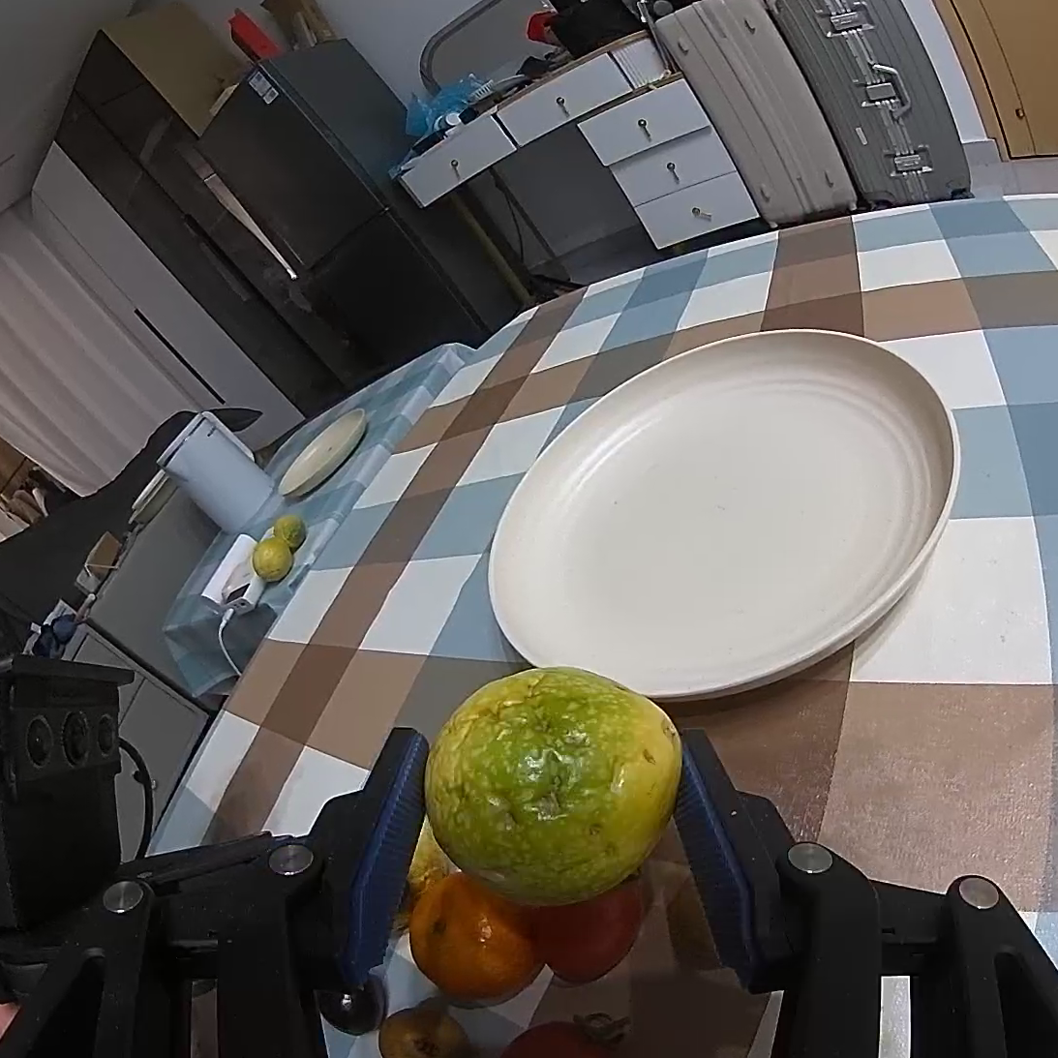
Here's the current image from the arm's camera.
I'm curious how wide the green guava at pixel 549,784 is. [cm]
4.4
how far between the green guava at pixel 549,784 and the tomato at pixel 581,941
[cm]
7.4
